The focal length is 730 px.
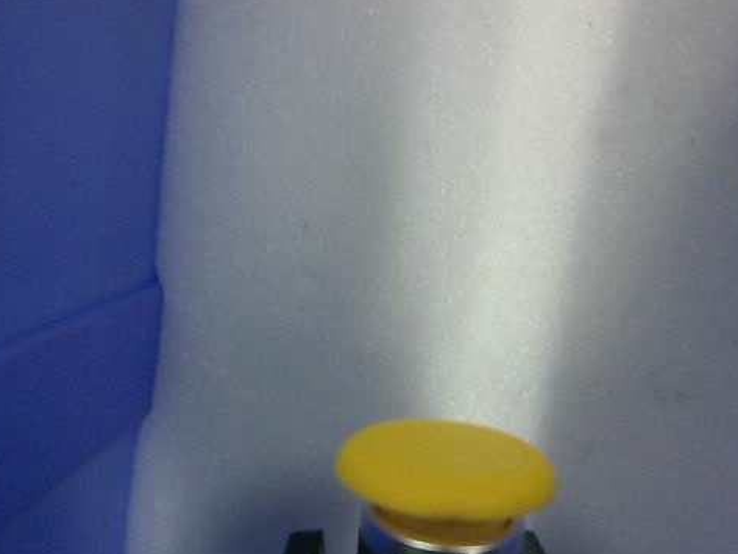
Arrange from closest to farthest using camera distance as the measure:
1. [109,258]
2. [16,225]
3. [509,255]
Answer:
[16,225]
[109,258]
[509,255]

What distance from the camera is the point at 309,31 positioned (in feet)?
0.542

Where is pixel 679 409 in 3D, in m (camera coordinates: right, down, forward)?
(0.073, 0.031, 0.171)

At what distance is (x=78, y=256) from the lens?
0.134 meters

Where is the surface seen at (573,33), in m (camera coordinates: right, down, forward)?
(0.045, -0.053, 0.163)

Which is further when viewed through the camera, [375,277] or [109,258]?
[375,277]

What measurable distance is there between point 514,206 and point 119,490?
11.5cm

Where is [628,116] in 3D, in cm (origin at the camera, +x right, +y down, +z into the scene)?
(5.8, -3.6, 16.4)

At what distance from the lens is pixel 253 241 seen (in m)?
0.171

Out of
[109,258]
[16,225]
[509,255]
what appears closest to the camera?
[16,225]

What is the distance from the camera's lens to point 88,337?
0.137 metres

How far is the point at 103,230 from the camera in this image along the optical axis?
0.143 meters

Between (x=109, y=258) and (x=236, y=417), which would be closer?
(x=109, y=258)

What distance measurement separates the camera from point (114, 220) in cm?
14.7

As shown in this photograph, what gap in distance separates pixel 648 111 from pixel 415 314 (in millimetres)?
69

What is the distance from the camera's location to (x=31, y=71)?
0.112 metres

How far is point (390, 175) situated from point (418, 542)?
0.081m

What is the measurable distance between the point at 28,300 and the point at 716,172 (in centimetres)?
14.4

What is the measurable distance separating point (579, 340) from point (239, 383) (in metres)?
0.081

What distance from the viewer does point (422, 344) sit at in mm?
172

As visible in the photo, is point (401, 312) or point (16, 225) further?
point (401, 312)

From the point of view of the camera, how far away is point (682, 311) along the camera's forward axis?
6.62 inches

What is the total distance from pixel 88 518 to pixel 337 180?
0.307 ft
